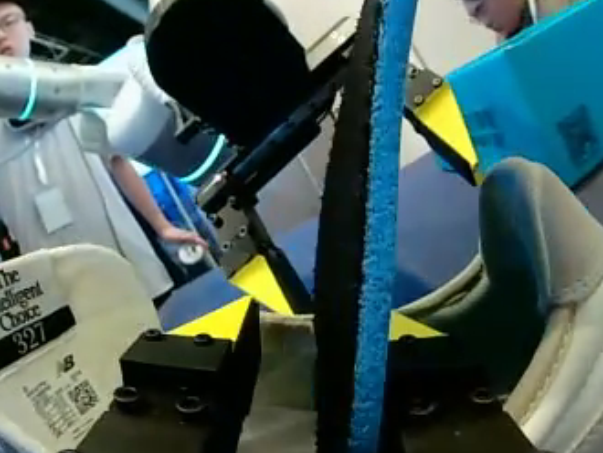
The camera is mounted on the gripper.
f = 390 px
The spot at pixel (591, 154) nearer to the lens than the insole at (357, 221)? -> Nope.
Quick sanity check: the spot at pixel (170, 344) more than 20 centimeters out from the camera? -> Nope.
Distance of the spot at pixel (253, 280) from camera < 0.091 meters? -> Nope.
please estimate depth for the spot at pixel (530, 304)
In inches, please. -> 4.0 inches.
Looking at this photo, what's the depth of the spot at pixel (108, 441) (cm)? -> 5.7 centimeters.
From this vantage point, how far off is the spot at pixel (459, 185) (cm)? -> 50.2 centimeters.
